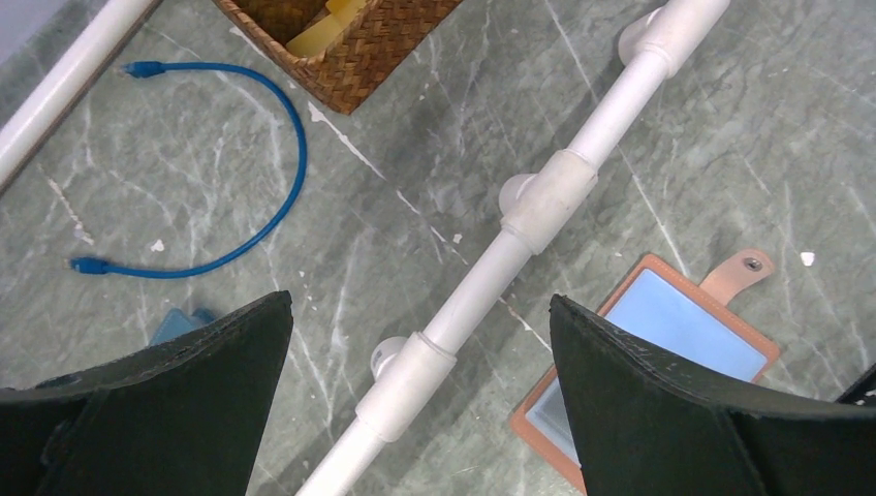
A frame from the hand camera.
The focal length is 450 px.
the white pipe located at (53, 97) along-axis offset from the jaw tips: 274 mm
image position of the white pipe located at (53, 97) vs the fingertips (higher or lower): higher
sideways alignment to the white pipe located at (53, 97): left 342 mm
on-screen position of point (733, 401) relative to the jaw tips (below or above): below
